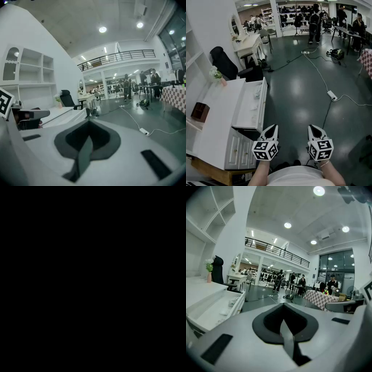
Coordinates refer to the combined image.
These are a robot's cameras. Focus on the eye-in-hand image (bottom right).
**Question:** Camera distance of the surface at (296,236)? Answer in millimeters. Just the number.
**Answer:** 3859

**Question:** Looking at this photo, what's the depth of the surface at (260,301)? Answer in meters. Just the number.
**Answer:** 1.860

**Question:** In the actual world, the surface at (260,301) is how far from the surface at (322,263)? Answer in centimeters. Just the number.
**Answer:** 602.9

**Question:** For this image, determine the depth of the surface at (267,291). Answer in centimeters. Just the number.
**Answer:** 319.4

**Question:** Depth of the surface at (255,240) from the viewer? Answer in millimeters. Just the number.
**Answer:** 3470

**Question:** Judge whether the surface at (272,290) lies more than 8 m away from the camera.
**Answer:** No.

